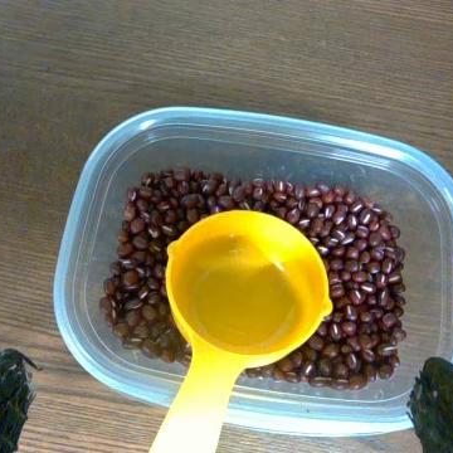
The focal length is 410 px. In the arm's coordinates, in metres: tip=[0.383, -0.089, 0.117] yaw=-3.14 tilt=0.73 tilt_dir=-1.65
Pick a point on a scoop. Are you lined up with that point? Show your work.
Scoop: at (247, 274)
Going straight down, the gripper lands at: (215, 367)
Gap right in the picture: about 0.014 m
Gap up in the picture: about 0.037 m
Picture right, in the arm's axes = (cos(yaw), sin(yaw)) = (cos(-3.14), sin(-3.14)) = (-1.000, -0.002)
Picture up, in the arm's axes = (-sin(yaw), cos(yaw)) = (0.002, -1.000)
Move = gap right * picture right + gap up * picture up = 0.014 * (-1.000, -0.002) + 0.037 * (0.002, -1.000) = (-0.014, -0.037) m
Goal = tip + move = (0.383, -0.089) + (-0.014, -0.037) = (0.369, -0.126) m
Distance to move = sqrt((-0.014)^2 + (-0.037)^2) = 0.040 m
Lined up (within 0.02 m)? 0.040 >= 0.02, so no
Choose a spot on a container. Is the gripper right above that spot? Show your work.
Container: at (238, 144)
Going straight down, the gripper lands at: (215, 367)
Gap right in the picture: about 0.009 m
Gap up in the picture: about 0.092 m
Picture right, in the arm's axes = (cos(yaw), sin(yaw)) = (cos(-3.14), sin(-3.14)) = (-1.000, -0.002)
Picture up, in the arm's axes = (-sin(yaw), cos(yaw)) = (0.002, -1.000)
Move = gap right * picture right + gap up * picture up = 0.009 * (-1.000, -0.002) + 0.092 * (0.002, -1.000) = (-0.009, -0.092) m
Goal = tip + move = (0.383, -0.089) + (-0.009, -0.092) = (0.374, -0.181) m
Distance to move = sqrt((-0.009)^2 + (-0.092)^2) = 0.092 m
Lined up (within 0.02 m)? 0.092 >= 0.02, so no
